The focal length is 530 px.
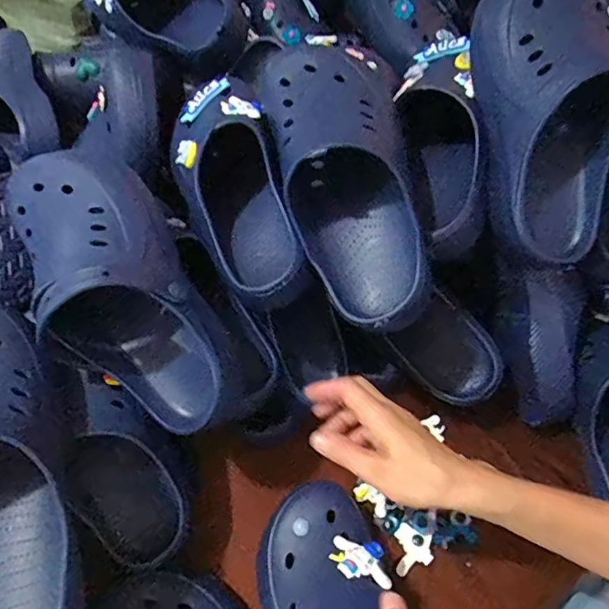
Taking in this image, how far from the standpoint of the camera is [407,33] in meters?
0.723

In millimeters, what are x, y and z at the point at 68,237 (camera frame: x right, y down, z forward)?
(-209, -60, 469)

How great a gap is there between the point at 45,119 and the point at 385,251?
448 millimetres

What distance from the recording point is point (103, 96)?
588mm

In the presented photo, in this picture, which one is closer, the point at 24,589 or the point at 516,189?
the point at 24,589

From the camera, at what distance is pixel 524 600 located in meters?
0.513

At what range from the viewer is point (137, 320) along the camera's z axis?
49.0cm

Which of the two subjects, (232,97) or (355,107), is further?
(232,97)

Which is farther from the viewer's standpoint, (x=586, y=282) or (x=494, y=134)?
(x=586, y=282)

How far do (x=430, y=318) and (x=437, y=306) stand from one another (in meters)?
0.014

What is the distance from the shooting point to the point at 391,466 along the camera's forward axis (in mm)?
389

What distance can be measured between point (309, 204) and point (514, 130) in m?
0.201

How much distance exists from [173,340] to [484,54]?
395 mm

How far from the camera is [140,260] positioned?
0.435 metres

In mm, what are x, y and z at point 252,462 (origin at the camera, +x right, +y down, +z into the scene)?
(-57, 175, 585)

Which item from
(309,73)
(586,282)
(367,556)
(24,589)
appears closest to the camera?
(24,589)

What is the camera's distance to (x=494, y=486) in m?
0.377

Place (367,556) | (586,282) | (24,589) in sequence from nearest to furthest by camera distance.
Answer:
(24,589), (367,556), (586,282)

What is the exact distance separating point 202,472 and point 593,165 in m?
0.492

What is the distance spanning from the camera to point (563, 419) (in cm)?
54.8

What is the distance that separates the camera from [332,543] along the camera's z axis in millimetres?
466

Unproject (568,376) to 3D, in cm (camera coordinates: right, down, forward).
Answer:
(27.2, 7.4, 54.4)

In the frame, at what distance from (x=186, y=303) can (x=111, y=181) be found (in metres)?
0.145
